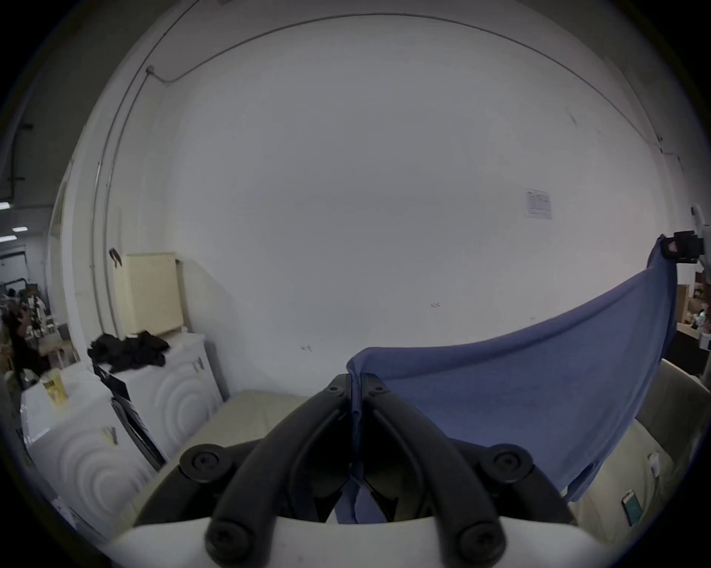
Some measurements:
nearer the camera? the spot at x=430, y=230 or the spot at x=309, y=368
The spot at x=430, y=230.
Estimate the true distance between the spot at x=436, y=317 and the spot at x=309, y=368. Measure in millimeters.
About 712 mm.
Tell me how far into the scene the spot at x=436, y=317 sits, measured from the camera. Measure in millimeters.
About 960 mm.
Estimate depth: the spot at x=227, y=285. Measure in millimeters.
About 1044 mm.
